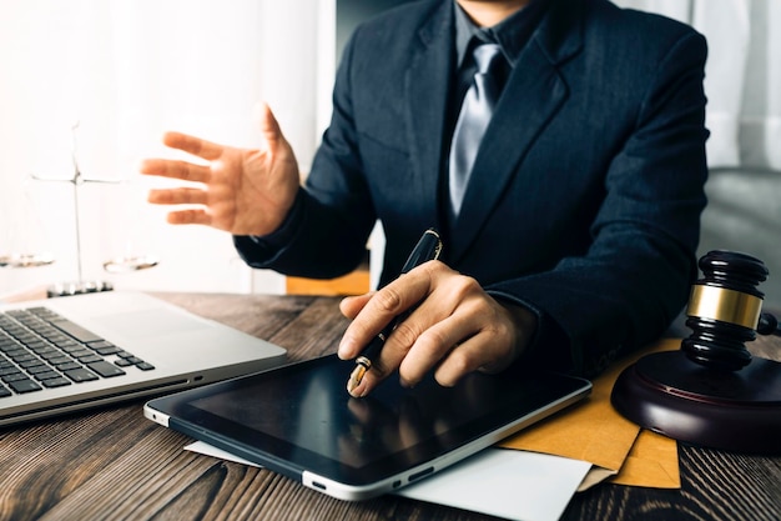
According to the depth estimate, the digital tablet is 66.9 cm from the camera.
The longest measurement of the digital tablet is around 27.2 cm.
